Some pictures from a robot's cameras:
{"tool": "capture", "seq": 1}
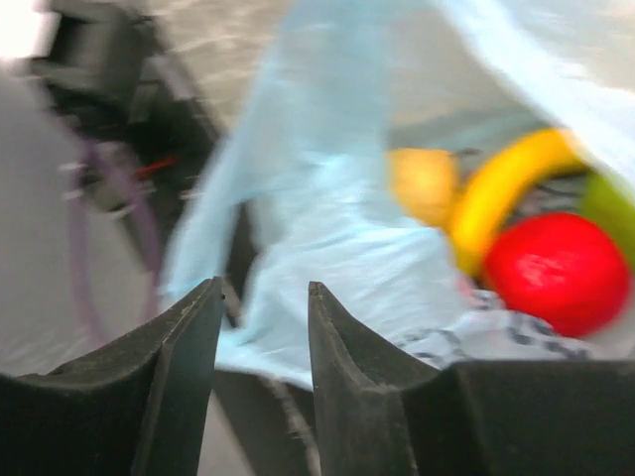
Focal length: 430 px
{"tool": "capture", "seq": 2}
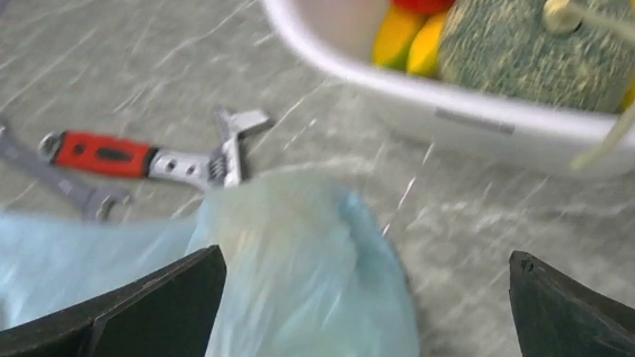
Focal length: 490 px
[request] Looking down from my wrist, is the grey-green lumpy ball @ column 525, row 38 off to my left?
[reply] No.
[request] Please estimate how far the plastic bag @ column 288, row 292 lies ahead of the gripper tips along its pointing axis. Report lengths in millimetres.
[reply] ~31mm.
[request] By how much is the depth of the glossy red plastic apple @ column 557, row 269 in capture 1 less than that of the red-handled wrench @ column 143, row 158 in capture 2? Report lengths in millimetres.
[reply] 157mm.
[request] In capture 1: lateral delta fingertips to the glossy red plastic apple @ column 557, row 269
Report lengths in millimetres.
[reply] Right 176mm.
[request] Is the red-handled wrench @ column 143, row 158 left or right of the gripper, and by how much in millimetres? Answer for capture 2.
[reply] Left 200mm.
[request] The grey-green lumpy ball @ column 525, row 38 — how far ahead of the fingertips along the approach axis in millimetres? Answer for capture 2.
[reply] ~152mm.
